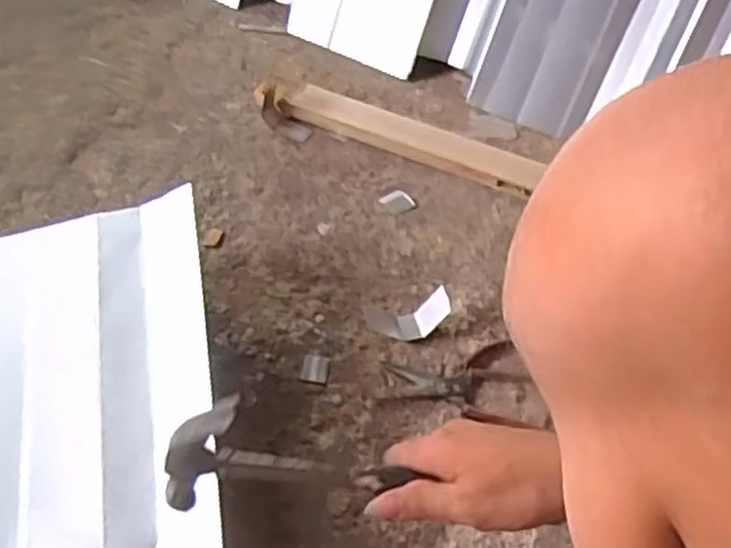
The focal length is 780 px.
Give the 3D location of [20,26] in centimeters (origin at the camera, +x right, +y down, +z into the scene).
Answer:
(-45.6, -32.6, 102.8)

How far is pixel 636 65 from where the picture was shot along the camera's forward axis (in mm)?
844

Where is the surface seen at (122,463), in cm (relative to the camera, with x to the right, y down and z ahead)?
(-18.7, 14.6, 59.8)

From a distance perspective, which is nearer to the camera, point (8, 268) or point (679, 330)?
point (679, 330)

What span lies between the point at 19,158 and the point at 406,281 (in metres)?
0.466

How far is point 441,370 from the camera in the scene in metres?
0.723

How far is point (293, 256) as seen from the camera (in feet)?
2.630

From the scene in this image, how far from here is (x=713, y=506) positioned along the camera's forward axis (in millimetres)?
187

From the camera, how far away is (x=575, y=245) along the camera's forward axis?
0.189 m

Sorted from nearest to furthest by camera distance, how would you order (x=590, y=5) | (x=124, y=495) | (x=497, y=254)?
(x=124, y=495) → (x=497, y=254) → (x=590, y=5)

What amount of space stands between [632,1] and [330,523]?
0.625 metres

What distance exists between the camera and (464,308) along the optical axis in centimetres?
76.4

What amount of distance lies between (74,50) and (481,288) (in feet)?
2.024

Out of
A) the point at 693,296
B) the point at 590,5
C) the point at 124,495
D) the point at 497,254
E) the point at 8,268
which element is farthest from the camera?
the point at 590,5

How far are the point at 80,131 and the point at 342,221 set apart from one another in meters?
0.340

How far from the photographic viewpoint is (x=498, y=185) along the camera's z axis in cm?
84.7

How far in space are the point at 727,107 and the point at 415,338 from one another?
58.2 centimetres

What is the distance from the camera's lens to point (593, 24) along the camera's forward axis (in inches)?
35.20

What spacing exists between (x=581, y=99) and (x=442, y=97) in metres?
0.161

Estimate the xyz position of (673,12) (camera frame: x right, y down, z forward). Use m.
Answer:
(0.321, -0.273, 0.811)

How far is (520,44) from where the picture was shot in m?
0.907

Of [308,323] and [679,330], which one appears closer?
[679,330]
